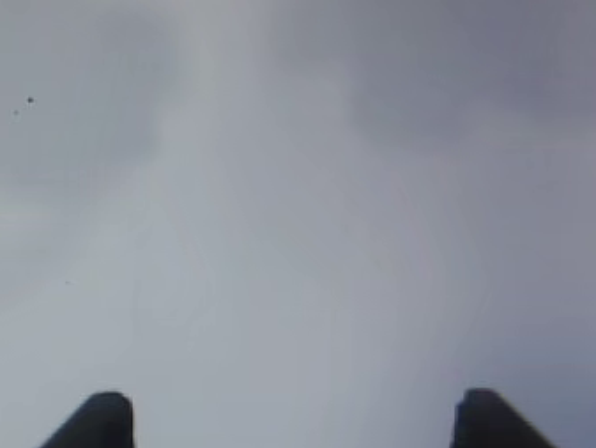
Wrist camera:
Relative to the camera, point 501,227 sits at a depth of 24.6 cm.
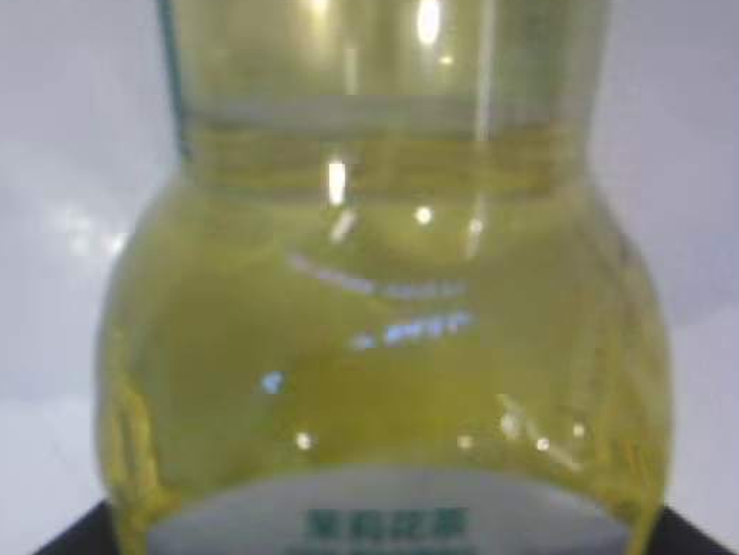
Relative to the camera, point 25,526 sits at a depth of 15.9 cm.
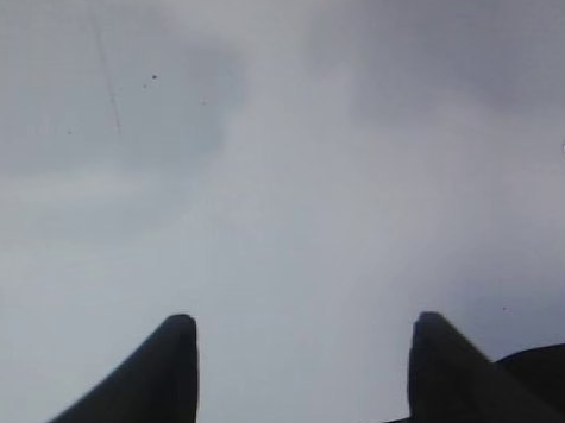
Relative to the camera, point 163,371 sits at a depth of 9.5 cm.
